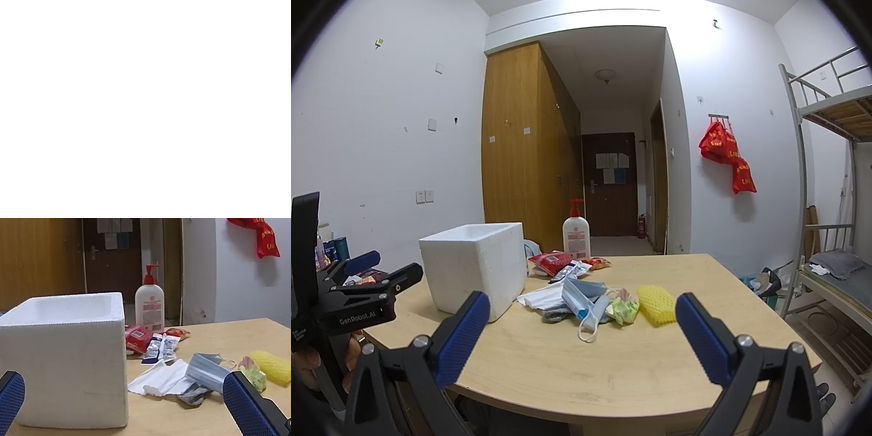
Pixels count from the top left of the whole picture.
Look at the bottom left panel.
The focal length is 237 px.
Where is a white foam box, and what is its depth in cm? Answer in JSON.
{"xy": [66, 359], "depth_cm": 27.5}
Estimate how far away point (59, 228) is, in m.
2.100
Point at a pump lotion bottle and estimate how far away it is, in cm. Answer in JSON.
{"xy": [150, 306], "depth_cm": 63.1}
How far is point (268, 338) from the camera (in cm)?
57.2
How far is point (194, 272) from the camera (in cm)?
223.1
